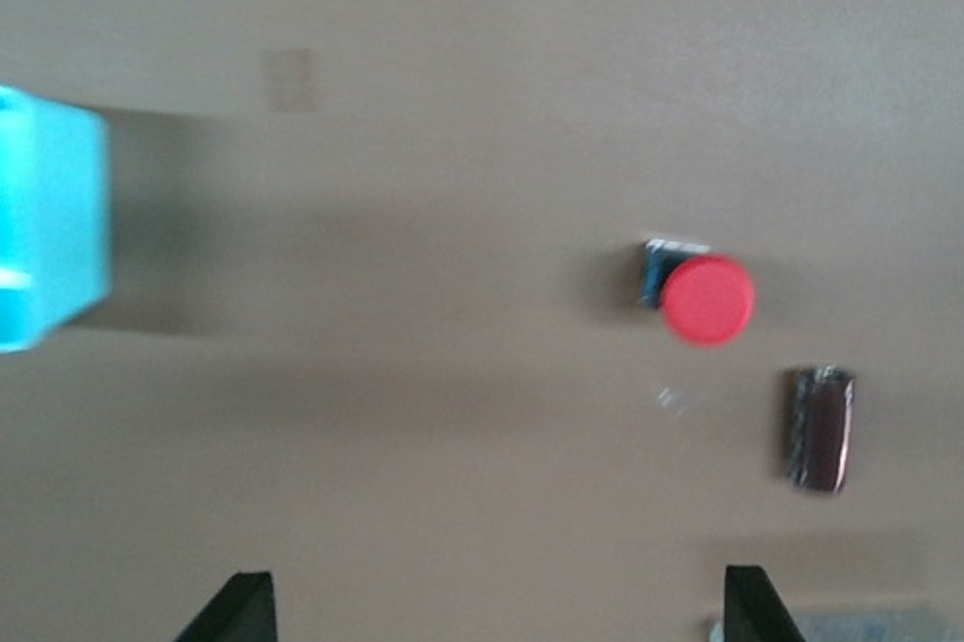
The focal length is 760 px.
Operator: If the image were rotated by two quarter turns, would the red button @ 709,291 sit on the left or right?
Robot: left
Operator: Nudging the red button @ 709,291 sideways with fingers on its left side in the camera's view: away from the gripper or toward the gripper?
Robot: away from the gripper
Operator: Would turning the camera left swing it toward or away from the cyan box @ 32,256?
Robot: toward
